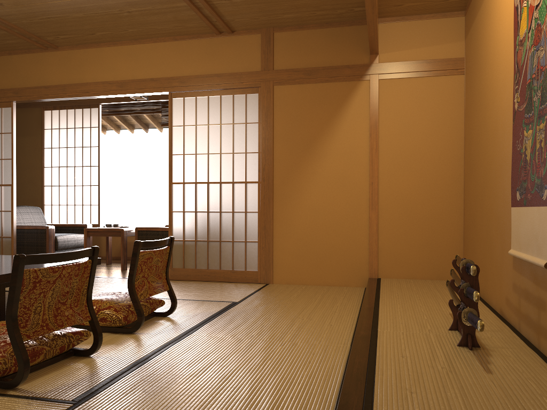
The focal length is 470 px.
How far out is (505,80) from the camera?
2.79 metres

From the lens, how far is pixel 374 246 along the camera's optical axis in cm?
440

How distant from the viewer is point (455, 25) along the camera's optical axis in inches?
167

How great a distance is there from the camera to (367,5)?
131 inches

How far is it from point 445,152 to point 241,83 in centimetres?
205

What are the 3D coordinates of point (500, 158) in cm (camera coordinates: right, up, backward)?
(139, 34, -291)

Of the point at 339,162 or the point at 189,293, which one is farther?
the point at 339,162

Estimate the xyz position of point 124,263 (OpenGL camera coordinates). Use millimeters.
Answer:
(-1772, -584, -5641)

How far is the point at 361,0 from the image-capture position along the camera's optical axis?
4000 millimetres

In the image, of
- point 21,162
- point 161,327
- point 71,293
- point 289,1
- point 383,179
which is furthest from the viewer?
point 21,162

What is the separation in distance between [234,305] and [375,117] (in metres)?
2.17

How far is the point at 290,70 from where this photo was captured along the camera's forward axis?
15.0 ft

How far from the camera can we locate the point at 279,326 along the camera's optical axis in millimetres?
2949

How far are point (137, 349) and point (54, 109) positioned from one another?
5.82 m

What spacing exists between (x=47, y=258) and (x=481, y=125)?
3.01m

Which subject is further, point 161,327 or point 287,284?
point 287,284

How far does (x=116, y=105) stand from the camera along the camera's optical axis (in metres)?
6.95

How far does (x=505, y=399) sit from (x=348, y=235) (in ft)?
9.57

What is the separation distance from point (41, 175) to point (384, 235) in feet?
17.7

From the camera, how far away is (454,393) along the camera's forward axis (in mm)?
1630

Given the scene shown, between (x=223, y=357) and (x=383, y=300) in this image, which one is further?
(x=383, y=300)

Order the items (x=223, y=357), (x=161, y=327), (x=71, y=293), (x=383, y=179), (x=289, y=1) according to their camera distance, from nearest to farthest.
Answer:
1. (x=71, y=293)
2. (x=223, y=357)
3. (x=161, y=327)
4. (x=289, y=1)
5. (x=383, y=179)

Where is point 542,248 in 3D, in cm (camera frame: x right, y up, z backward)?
(116, -15, -205)
